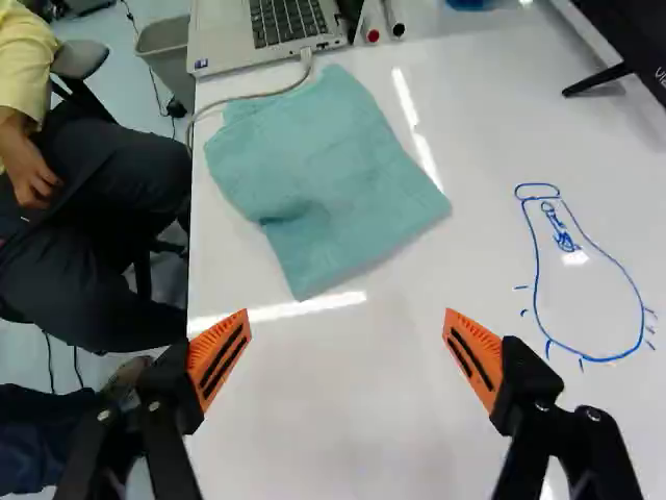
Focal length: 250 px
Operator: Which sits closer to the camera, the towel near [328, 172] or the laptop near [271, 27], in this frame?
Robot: towel
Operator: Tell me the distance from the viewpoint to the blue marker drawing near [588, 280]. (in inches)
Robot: 8.4
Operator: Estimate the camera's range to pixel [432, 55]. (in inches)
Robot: 12.8
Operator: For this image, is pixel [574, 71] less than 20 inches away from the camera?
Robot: Yes
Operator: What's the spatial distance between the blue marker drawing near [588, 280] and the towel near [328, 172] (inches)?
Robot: 9.9
